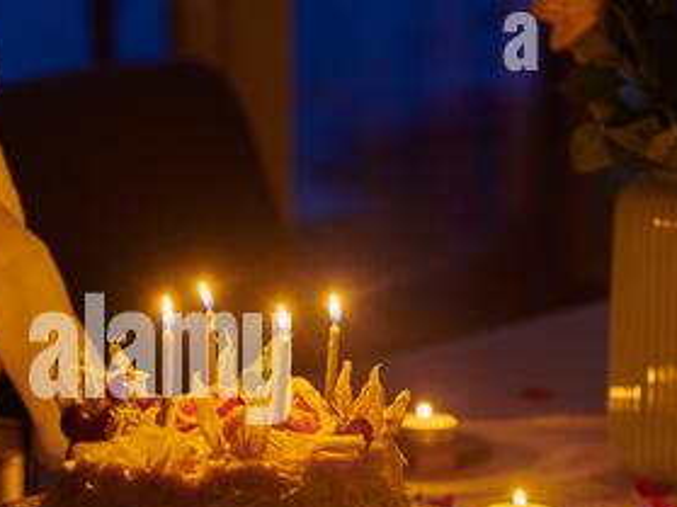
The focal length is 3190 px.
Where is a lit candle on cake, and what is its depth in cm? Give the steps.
Pixel: (282, 362)
Endpoints: (280, 418), (282, 306)
Apparent span = √((282 - 280)² + (418 - 306)²) = 112 px
True span ≈ 6.3 cm
Distance from the camera = focal length · true span / apparent span = 3190 · 6.3 / 112 = 179.4 cm
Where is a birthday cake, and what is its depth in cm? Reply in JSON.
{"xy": [231, 500], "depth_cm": 173.6}
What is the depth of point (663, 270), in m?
2.210
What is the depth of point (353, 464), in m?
1.756
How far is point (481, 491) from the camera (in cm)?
221.8
